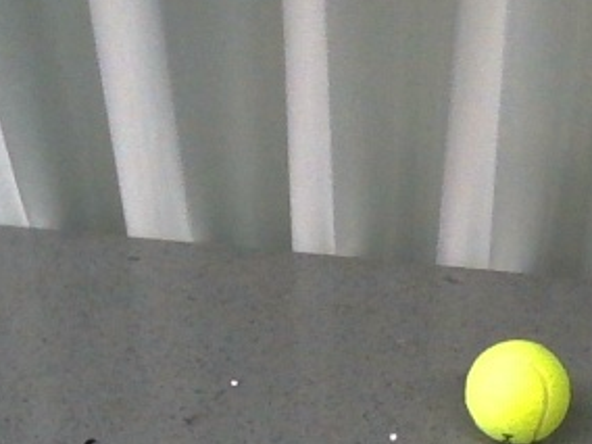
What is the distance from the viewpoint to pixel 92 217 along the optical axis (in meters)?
0.833

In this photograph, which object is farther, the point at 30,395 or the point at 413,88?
the point at 413,88

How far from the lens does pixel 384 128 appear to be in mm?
712

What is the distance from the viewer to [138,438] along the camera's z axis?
52.6 centimetres

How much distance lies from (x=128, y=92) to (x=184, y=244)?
0.462ft

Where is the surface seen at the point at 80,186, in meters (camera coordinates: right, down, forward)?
(-0.200, -0.031, 0.818)

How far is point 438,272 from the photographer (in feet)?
2.414

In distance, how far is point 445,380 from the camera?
58.1 cm

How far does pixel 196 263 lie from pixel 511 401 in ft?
1.124

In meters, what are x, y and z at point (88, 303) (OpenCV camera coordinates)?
(-0.164, 0.066, 0.683)

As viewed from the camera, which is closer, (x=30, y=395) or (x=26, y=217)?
(x=30, y=395)

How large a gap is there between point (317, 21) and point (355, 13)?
3.0 centimetres

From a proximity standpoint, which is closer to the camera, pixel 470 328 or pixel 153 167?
pixel 470 328

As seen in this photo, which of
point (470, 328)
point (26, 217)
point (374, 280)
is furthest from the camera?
point (26, 217)

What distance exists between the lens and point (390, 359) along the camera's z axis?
1.992 feet

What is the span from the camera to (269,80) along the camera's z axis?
720 millimetres

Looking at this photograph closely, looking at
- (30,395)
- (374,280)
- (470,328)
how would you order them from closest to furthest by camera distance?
(30,395) < (470,328) < (374,280)

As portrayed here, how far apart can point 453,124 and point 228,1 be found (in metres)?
0.205

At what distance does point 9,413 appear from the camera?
21.72 inches

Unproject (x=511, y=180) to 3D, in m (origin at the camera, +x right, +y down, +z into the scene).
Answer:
(0.181, -0.035, 0.692)

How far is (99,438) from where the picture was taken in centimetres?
52.7

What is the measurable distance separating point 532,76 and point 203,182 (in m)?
0.302

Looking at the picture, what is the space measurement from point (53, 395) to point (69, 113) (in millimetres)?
302
